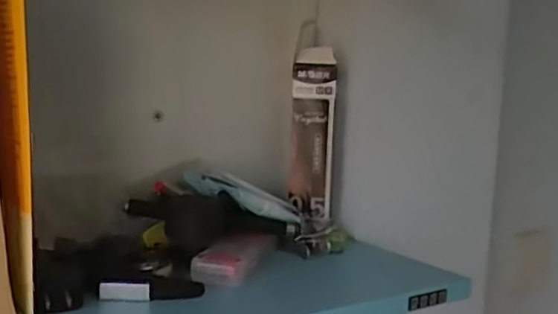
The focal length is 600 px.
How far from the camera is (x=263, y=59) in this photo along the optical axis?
0.646 metres

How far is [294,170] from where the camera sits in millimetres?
635

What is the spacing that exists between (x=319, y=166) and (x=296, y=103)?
0.230 feet

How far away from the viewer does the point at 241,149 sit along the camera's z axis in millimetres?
676

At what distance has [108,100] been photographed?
559mm

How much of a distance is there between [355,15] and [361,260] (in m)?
0.280

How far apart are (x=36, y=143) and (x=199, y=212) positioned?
6.58 inches

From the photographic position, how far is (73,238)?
1.543 ft

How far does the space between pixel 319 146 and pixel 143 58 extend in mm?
201

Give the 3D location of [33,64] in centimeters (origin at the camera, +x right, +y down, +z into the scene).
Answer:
(-22.0, -8.3, 53.5)

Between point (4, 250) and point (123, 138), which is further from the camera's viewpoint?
point (123, 138)

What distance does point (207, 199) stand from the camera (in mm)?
505

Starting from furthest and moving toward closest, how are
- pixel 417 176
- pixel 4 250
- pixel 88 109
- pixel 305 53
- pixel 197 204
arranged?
1. pixel 417 176
2. pixel 305 53
3. pixel 88 109
4. pixel 197 204
5. pixel 4 250

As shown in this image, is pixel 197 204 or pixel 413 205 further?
pixel 413 205

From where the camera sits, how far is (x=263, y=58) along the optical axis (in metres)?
0.646

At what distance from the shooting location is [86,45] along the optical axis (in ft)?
1.798

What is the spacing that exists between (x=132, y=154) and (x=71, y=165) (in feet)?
0.183

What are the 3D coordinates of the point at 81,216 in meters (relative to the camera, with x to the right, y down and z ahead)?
(-0.165, 0.050, 0.499)

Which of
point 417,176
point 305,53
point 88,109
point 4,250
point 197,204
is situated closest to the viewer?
point 4,250

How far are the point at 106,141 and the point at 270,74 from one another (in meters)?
0.193

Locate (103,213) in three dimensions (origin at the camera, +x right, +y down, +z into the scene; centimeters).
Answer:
(-15.1, 4.9, 51.1)

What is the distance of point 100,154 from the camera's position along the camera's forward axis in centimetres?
55.9
